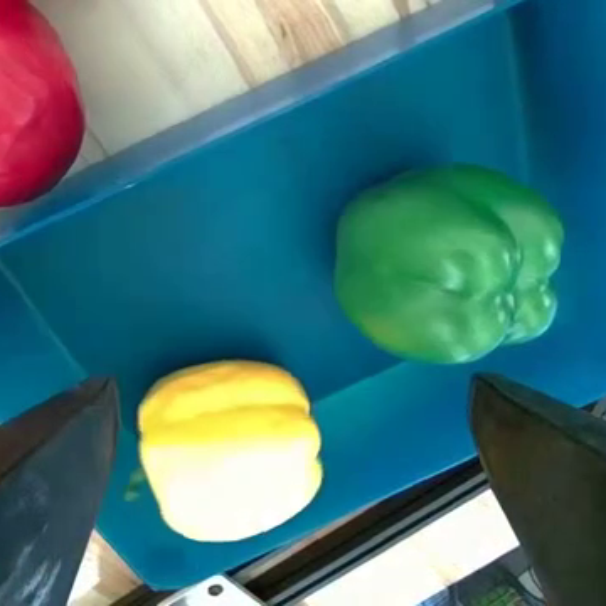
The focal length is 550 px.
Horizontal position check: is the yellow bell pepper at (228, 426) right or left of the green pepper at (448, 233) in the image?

left

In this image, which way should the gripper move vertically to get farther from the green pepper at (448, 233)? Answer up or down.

down

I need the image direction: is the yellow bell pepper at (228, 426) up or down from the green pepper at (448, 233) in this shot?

down

